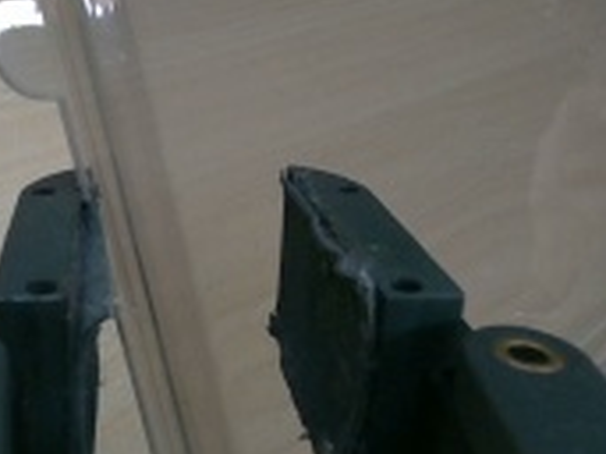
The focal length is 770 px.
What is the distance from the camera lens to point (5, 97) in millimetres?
150

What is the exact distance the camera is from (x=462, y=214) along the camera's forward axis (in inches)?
8.07

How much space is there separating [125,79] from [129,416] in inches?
3.02

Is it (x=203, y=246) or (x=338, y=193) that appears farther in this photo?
(x=203, y=246)

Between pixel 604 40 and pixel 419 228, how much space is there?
0.439 feet

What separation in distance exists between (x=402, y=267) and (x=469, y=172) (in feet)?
0.45

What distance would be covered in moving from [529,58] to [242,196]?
129 mm

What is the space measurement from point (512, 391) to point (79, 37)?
0.13 metres

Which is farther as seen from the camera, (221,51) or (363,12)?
(363,12)

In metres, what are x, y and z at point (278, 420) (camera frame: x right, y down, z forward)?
(-0.005, 0.033, 0.137)

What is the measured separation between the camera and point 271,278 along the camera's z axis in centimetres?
16.0

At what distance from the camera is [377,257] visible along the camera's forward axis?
8.4cm

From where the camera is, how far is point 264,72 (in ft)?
0.62

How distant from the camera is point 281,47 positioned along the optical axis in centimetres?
19.5

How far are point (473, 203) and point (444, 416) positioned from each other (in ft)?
0.44

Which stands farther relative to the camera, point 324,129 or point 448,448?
point 324,129

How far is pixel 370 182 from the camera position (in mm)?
192

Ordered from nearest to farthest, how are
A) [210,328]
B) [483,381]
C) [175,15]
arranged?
[483,381] < [210,328] < [175,15]

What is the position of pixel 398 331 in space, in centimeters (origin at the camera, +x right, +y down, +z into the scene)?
(0.9, 1.0, 7.8)

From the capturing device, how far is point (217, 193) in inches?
6.44

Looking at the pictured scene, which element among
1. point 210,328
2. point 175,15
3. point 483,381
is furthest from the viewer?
point 175,15

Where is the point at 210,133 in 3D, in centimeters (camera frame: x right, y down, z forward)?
(-2.0, -2.1, 17.0)

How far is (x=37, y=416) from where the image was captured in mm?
73
